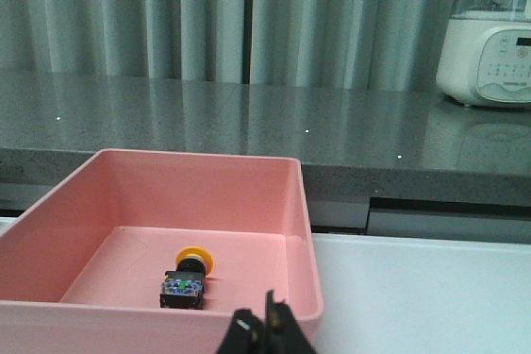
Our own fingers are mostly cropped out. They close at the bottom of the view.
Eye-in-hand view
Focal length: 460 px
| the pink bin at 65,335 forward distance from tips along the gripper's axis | 14.5 centimetres |
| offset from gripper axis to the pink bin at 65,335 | left 12.1 centimetres, down 9.9 centimetres |
